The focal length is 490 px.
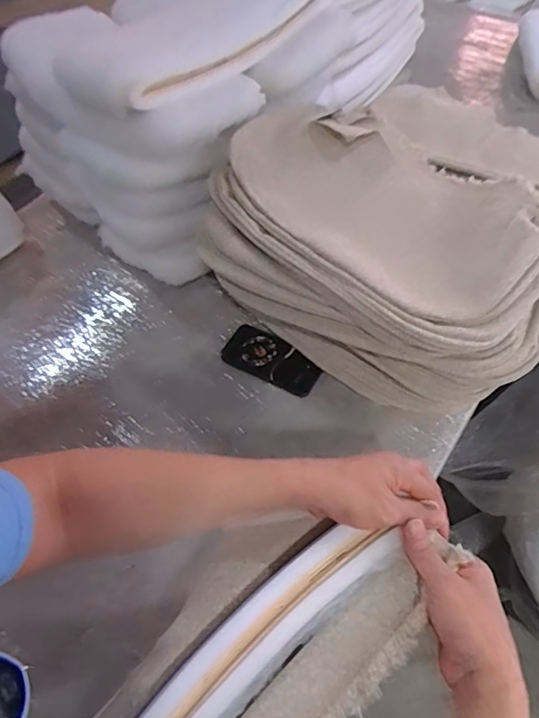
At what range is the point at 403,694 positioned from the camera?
106.0 centimetres

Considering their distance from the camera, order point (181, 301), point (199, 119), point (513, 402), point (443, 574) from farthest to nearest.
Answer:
point (513, 402) > point (181, 301) > point (199, 119) > point (443, 574)

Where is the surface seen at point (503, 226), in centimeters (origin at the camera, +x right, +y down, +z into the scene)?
(29.9, -16.9, 61.9)

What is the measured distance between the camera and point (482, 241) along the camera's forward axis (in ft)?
2.02

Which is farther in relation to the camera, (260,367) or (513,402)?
(513,402)

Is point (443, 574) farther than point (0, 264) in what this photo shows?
No

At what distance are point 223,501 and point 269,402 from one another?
13.75 inches

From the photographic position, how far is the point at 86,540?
15.88 inches

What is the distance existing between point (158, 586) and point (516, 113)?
1267 mm

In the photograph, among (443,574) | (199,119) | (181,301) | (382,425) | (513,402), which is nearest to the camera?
(443,574)

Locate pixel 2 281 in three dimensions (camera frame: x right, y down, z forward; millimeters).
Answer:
(-539, -155, 979)

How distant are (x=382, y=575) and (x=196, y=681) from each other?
0.18 metres

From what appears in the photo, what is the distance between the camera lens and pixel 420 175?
73.4 cm

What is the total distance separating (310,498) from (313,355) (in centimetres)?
36.6

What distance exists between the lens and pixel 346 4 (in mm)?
912

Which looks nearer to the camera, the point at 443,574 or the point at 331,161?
the point at 443,574

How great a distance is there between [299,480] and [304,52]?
0.67 m

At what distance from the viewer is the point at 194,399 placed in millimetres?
785

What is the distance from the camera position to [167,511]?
0.42 metres

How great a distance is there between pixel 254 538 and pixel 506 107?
1197 millimetres

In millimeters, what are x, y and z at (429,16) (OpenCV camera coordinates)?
(546, -1168, 1657)

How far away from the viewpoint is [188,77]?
0.66m

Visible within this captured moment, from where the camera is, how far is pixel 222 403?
0.78 metres
